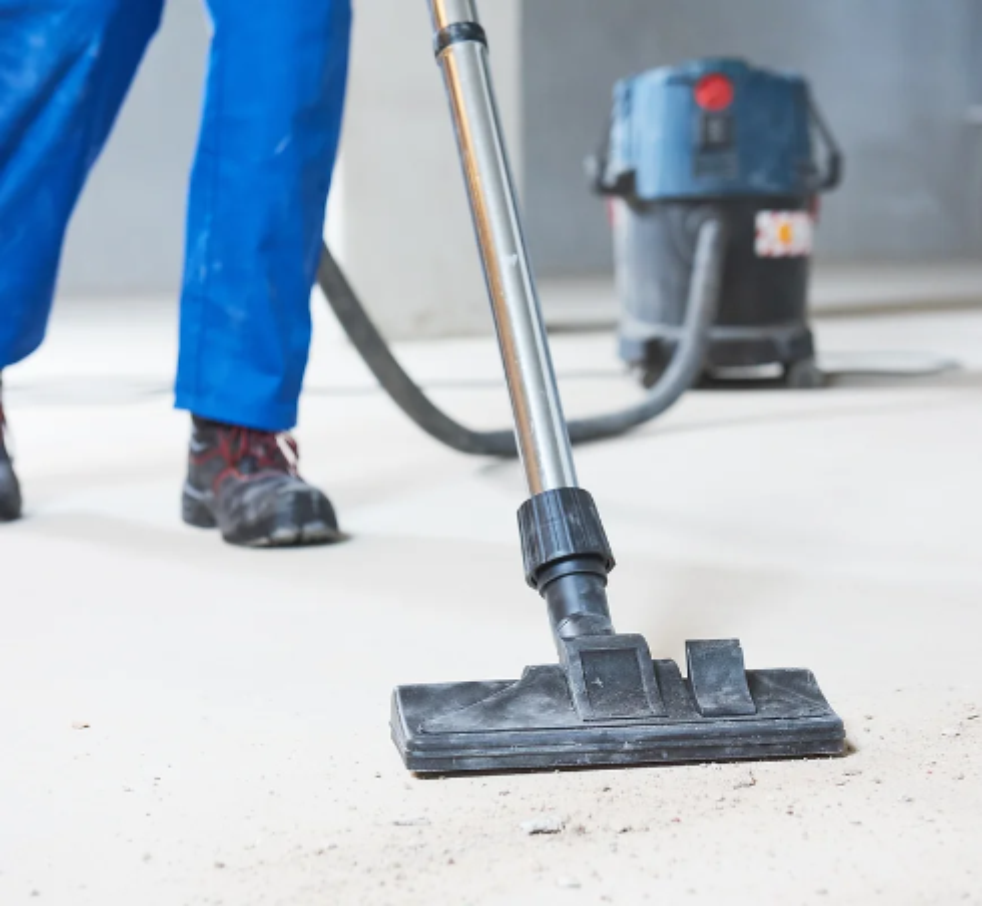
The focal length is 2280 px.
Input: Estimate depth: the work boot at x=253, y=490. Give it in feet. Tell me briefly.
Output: Roughly 7.4 ft from the viewpoint.
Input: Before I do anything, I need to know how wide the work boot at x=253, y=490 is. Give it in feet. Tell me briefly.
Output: Approximately 0.4 ft.
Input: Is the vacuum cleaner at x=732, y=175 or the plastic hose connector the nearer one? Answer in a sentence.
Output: The plastic hose connector is the nearer one.
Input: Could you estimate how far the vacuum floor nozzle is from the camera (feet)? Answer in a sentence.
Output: The vacuum floor nozzle sits about 5.4 ft away.
